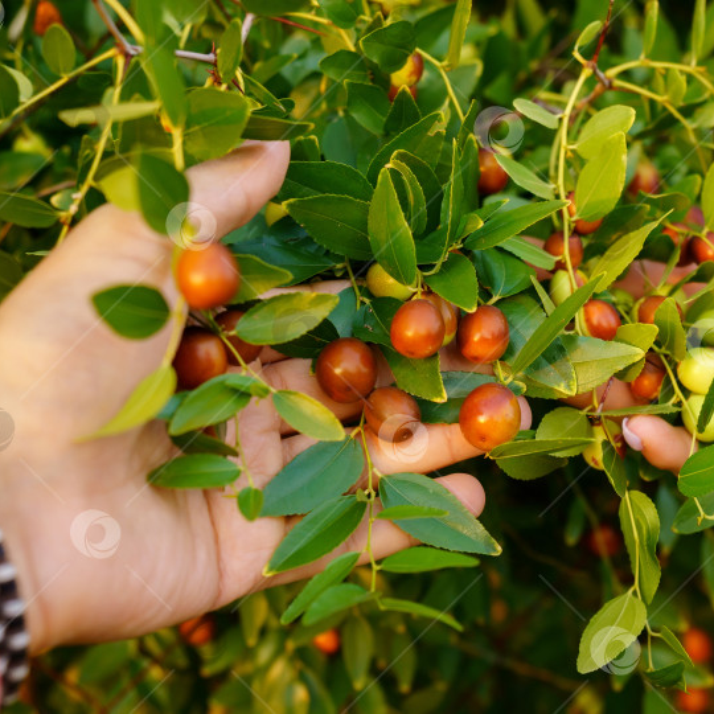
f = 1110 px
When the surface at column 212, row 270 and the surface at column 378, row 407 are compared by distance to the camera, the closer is the surface at column 212, row 270.
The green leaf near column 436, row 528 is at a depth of 11.7 inches.
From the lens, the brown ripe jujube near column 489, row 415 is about 11.8 inches away.
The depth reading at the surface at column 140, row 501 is 12.1 inches.
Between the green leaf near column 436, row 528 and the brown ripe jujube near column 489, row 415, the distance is 1.3 inches.
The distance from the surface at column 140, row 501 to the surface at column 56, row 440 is 1.3 inches.
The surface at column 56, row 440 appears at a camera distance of 11.3 inches.
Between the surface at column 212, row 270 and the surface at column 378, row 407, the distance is 2.8 inches.
